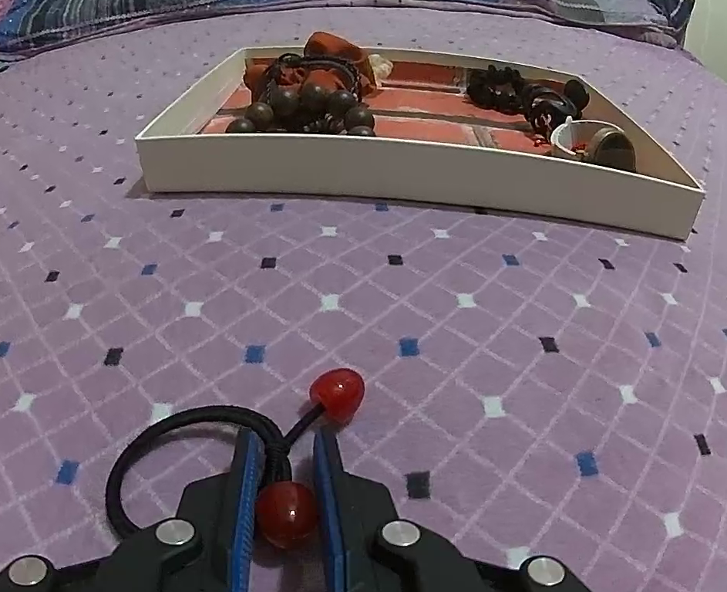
Q1. Do you think pixel (281, 502) or pixel (74, 362) is closer to the camera? Reply in plain English.
A1. Between pixel (281, 502) and pixel (74, 362), the one more in the foreground is pixel (281, 502).

Q2. How far is pixel (513, 533) from me, looking through this camera in cm? Reply in plain English.
A2. The image puts pixel (513, 533) at a depth of 11.2 centimetres.

Q3. Which lies at the greater depth: pixel (596, 139) or pixel (0, 430)? Reply in plain English.
A3. Between pixel (596, 139) and pixel (0, 430), the greater distance from the camera belongs to pixel (596, 139).

Q4. How far is pixel (513, 533) located from pixel (281, 502) in cm? Reply in plain English.
A4. The distance from pixel (513, 533) to pixel (281, 502) is 6.3 centimetres.

